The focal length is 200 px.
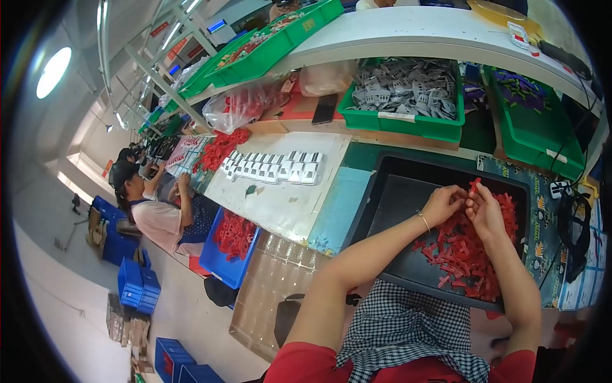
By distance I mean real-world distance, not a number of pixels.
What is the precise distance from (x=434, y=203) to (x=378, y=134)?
1.140 ft

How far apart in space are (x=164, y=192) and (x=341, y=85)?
1870mm

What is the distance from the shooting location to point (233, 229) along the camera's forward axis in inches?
40.43

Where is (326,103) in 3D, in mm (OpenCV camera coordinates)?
(44, -323, 706)

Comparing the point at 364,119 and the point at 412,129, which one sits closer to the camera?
the point at 412,129

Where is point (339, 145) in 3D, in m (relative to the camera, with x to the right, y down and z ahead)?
(0.091, -0.152, 0.696)

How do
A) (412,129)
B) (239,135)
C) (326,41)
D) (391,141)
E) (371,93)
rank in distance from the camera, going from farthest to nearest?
(239,135)
(391,141)
(371,93)
(412,129)
(326,41)

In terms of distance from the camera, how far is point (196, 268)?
110.3cm

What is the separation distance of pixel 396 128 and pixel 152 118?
236.1 centimetres

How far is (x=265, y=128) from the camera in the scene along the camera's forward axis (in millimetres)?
936

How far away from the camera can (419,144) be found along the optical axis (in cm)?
56.4

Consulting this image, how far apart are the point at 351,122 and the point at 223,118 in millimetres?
587

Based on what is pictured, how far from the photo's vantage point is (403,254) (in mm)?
442

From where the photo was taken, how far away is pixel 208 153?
1017 millimetres

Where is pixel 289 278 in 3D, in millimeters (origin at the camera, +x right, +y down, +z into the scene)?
(-108, 394, 788)

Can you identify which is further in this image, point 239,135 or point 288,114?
point 239,135

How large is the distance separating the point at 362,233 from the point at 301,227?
0.193 metres

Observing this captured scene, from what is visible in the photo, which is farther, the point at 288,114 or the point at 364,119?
the point at 288,114

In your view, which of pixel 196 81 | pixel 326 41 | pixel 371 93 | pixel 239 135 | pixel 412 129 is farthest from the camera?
pixel 239 135

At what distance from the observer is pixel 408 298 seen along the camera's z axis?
460 mm

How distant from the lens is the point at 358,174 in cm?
60.3

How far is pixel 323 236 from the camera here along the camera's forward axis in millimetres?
556

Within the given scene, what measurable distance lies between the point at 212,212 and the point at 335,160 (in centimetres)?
92.3
